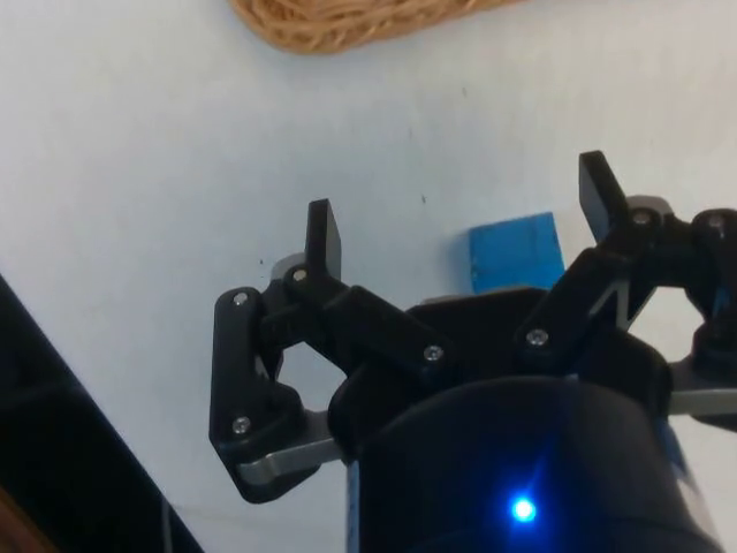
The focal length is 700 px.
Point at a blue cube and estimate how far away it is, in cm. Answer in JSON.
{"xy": [513, 252], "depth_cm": 38.2}
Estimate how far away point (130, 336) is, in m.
0.496
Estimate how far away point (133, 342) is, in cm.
49.8
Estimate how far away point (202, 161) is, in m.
0.405
